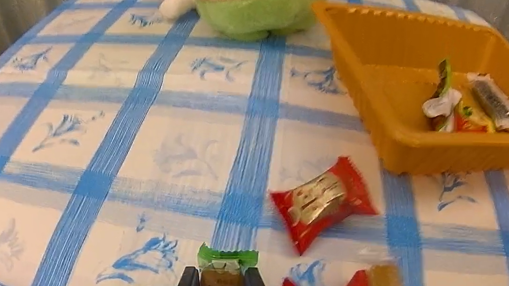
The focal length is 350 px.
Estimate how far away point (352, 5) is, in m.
0.318
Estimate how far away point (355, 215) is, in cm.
24.3
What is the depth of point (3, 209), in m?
0.248
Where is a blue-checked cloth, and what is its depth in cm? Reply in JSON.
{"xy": [124, 139], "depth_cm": 29.3}
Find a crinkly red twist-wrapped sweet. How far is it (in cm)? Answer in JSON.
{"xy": [332, 196], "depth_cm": 21.2}
